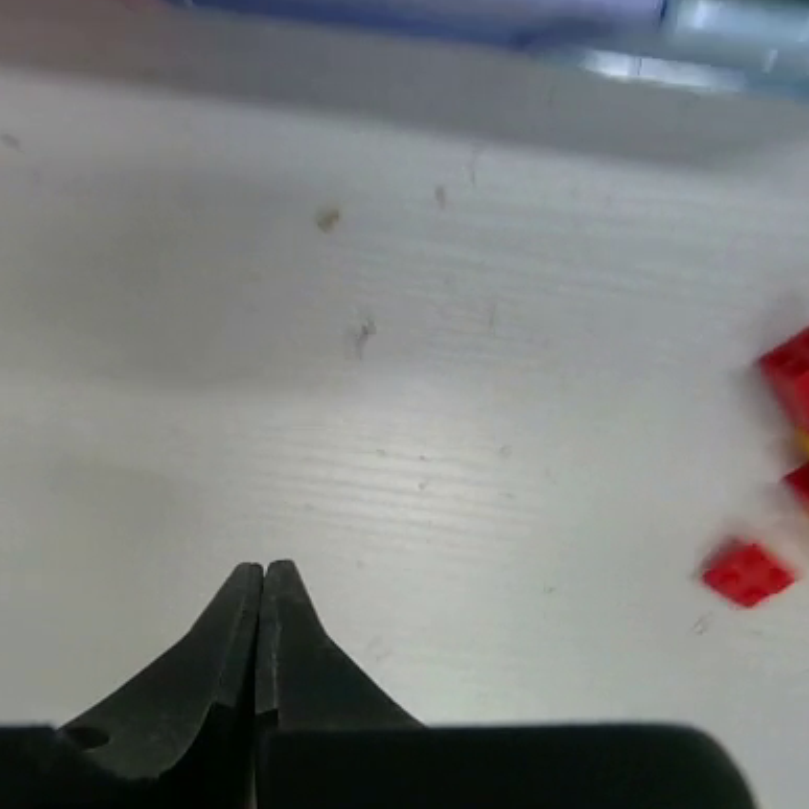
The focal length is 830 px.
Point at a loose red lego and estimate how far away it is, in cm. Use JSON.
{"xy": [747, 571], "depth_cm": 20.8}
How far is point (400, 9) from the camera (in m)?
0.14
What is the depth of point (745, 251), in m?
0.18
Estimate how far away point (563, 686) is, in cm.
22.9
